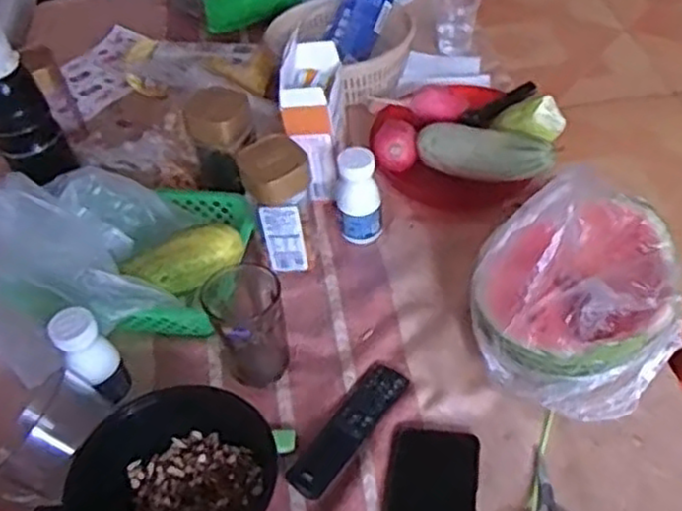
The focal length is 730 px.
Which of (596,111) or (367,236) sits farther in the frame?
(596,111)

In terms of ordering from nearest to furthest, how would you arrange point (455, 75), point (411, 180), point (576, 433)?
point (576, 433), point (411, 180), point (455, 75)

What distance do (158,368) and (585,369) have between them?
1.352 ft

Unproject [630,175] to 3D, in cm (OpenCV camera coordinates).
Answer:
(59.8, -16.4, 148.7)

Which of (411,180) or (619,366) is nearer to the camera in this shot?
(619,366)

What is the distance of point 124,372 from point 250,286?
152mm

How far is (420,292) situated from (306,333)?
5.05 inches

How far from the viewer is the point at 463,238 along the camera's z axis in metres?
0.794

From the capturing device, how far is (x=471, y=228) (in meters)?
0.803

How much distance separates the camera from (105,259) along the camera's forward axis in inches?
31.17

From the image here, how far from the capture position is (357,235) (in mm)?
833

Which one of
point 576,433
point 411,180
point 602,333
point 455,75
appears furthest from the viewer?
point 455,75

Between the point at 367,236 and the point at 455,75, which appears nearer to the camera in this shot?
the point at 367,236

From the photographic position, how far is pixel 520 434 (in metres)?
0.656

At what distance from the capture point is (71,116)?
3.527 feet

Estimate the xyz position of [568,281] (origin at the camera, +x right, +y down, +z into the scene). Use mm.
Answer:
(199, 23, 627)

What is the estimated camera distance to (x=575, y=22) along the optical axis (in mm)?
1897

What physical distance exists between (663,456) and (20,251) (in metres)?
0.643

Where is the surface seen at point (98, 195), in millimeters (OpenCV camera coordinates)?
(-258, -63, 787)

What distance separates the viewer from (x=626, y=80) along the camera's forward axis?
174.3cm

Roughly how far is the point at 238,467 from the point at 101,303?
0.210 meters

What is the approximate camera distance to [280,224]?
0.764 metres

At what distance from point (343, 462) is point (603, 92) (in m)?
1.357
